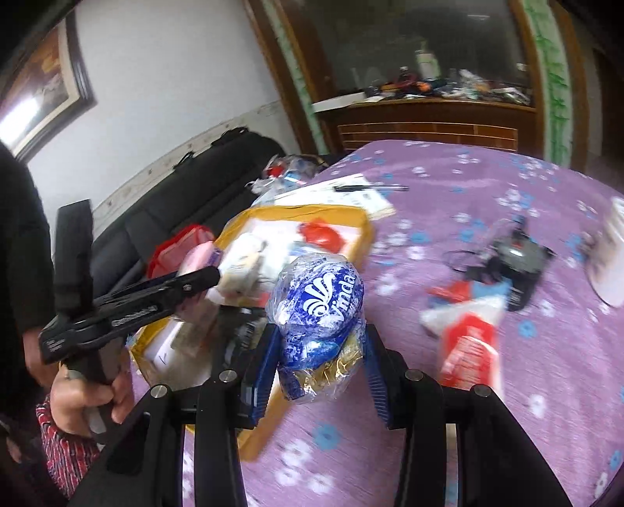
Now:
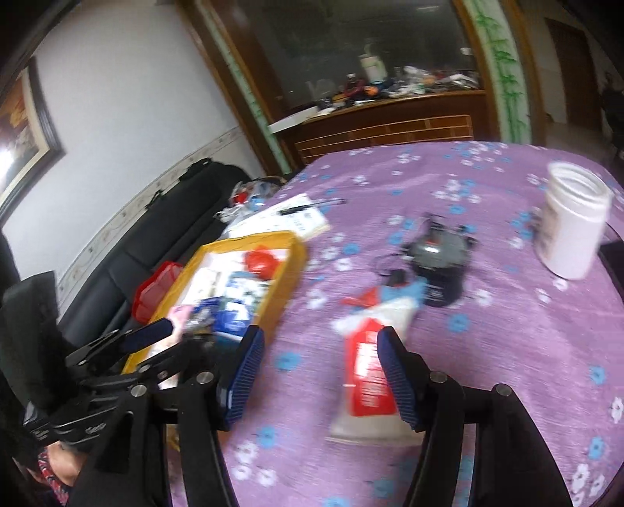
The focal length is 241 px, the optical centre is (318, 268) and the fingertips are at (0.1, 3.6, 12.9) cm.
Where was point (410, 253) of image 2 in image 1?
[499, 252]
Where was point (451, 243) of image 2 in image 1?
[532, 250]
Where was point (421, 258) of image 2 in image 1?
[509, 259]
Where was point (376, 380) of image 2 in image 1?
[472, 379]
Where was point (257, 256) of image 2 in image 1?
[317, 229]
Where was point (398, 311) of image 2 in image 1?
[494, 308]
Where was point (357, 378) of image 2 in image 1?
[454, 376]
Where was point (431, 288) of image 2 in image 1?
[513, 291]
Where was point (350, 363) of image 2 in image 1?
[444, 358]
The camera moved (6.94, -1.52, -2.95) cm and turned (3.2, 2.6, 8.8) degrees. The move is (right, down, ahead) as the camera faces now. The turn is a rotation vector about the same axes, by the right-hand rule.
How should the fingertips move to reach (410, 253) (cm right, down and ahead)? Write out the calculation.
Same point in image 1: (499, 252)
Lens distortion: too large to triangulate
Depth ≈ 21.6 cm
Right of the camera ≈ 8.8 cm
Down from the camera ≈ -1.4 cm
Offset = (right, down, depth) − fingertips = (8.8, -1.4, 21.6) − (0.1, 3.6, 12.9) = (8.7, -5.0, 8.7) cm
Between the fingers? no
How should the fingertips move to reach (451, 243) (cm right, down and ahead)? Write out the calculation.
Same point in image 1: (532, 250)
Lens distortion: too large to triangulate
Depth ≈ 20.2 cm
Right of the camera ≈ 12.6 cm
Down from the camera ≈ -2.4 cm
Offset = (right, down, depth) − fingertips = (12.6, -2.4, 20.2) − (0.1, 3.6, 12.9) = (12.5, -6.0, 7.3) cm
Between the fingers? no
